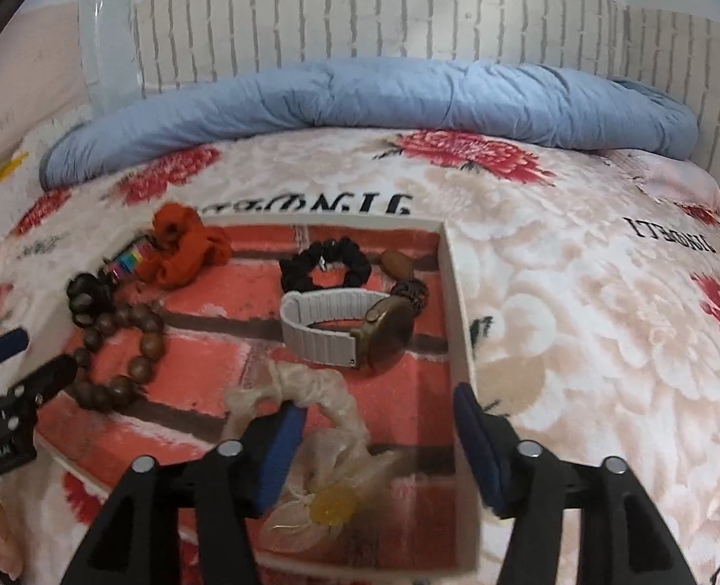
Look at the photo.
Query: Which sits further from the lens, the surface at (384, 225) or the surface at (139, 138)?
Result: the surface at (139, 138)
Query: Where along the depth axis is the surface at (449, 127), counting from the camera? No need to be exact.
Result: 22 in
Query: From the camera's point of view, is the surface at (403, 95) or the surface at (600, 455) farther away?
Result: the surface at (403, 95)
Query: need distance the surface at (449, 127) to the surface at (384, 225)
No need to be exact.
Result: 18 in
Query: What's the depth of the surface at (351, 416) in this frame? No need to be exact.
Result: 5 in
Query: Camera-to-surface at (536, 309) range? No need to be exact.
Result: 8 in
